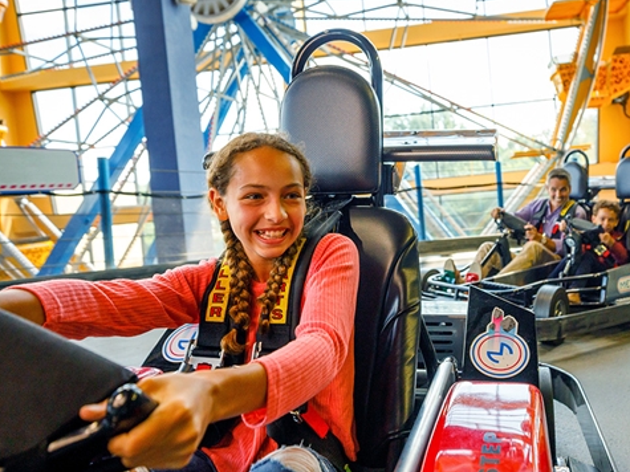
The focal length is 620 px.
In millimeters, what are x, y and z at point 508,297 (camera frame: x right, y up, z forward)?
(1020, -325, 3210)

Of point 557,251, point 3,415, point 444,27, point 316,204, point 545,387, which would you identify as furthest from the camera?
point 444,27

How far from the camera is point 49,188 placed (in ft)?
15.1

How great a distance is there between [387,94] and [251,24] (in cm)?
221

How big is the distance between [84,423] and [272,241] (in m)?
0.57

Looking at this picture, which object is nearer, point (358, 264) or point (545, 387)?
point (358, 264)

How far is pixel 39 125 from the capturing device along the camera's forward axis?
16.0 metres

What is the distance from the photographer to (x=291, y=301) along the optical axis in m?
1.00

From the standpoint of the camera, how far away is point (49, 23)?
49.3ft

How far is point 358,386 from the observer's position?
1057 millimetres

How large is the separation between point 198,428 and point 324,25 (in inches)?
471

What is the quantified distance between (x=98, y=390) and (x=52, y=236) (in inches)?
270

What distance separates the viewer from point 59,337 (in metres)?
0.54

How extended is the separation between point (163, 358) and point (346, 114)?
24.8 inches

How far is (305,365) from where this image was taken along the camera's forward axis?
0.79 metres

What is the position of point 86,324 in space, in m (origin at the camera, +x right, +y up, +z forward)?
(-0.35, -0.14, 0.97)

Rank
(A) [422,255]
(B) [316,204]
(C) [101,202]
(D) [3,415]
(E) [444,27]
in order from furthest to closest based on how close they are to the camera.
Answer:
(E) [444,27] → (A) [422,255] → (C) [101,202] → (B) [316,204] → (D) [3,415]

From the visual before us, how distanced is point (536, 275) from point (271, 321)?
10.2 feet

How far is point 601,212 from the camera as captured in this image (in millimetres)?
3589

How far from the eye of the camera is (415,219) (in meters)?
7.92

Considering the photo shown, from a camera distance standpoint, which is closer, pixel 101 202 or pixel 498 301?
pixel 498 301

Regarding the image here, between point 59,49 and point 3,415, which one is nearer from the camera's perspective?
point 3,415

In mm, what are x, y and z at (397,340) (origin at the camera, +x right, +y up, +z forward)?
(145, -183, 1080)
